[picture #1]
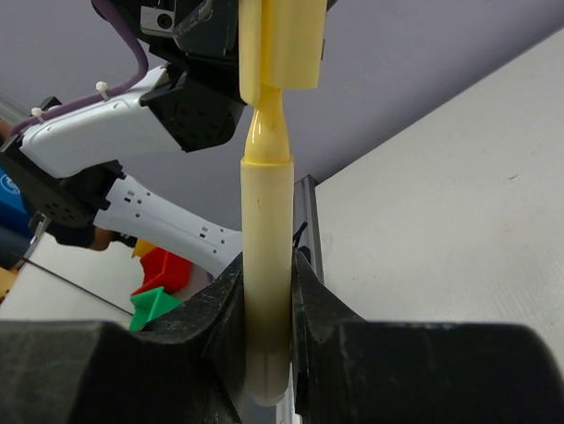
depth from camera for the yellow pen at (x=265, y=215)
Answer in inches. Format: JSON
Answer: {"result_in": 3.8}
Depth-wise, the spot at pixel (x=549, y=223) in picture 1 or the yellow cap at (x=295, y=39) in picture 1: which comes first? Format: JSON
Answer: {"result": "yellow cap at (x=295, y=39) in picture 1"}
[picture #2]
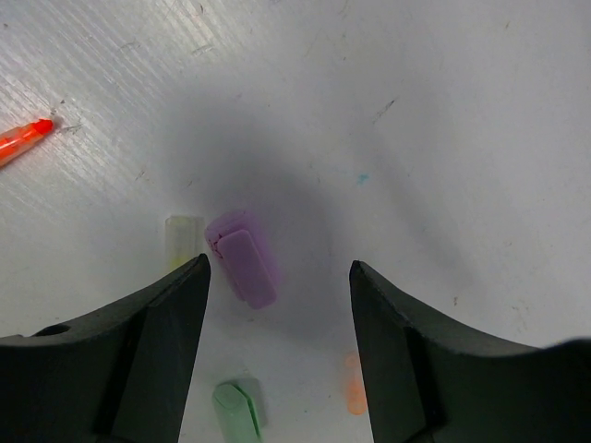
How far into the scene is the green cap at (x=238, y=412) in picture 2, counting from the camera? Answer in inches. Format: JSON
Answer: {"result_in": 7.4}
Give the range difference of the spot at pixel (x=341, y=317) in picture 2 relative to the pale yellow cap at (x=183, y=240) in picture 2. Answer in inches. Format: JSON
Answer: {"result_in": 1.4}
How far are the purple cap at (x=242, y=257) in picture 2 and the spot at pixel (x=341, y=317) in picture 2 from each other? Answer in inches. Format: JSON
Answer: {"result_in": 3.0}
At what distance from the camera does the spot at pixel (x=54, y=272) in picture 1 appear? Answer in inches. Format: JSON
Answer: {"result_in": 89.7}
